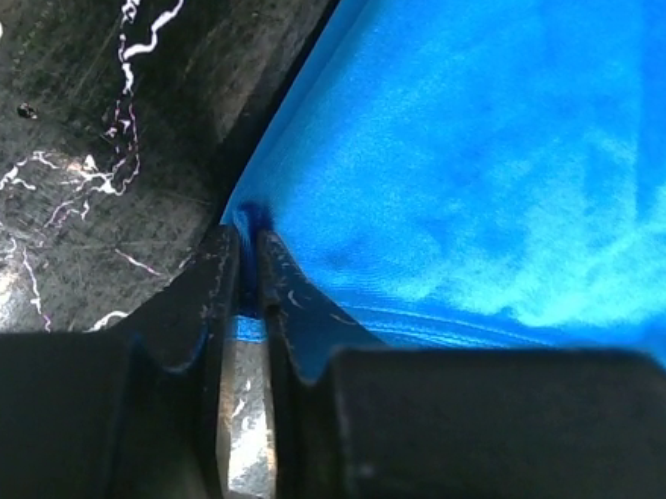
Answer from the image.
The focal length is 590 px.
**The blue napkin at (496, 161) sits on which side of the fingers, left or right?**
Right

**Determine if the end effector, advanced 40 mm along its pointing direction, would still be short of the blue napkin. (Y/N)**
N

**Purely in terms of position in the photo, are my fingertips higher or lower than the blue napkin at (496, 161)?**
Lower

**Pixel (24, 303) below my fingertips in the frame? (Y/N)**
Y

